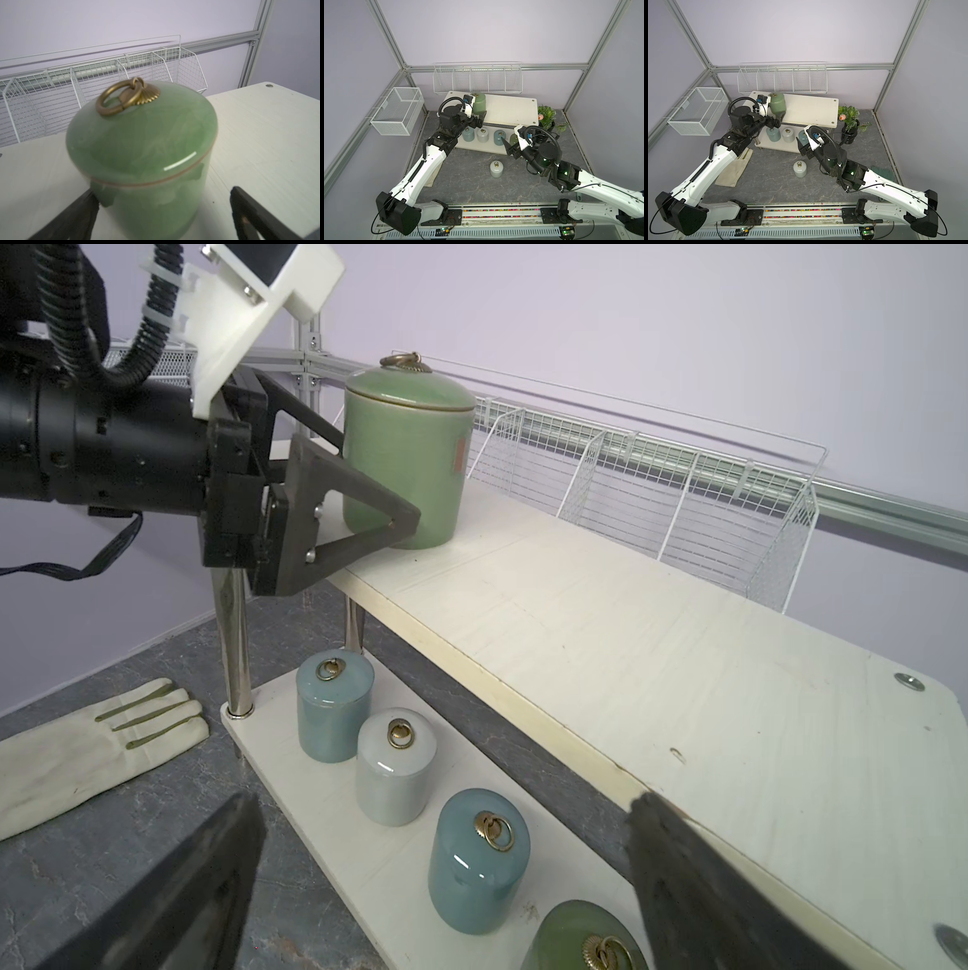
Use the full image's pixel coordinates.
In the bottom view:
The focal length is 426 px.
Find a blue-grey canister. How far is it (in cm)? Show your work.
Position in the image: (335, 705)
Endpoints: (297, 705), (370, 705)
Size in pixels = 370 − 297 = 73 px
Real size ≈ 7.2 cm
Distance from the camera = focal length × real size ÷ size in pixels = 426 × 7.2 ÷ 73 = 42.0 cm
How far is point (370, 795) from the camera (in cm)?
39.7
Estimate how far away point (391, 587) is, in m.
0.227
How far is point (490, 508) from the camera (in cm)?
35.0
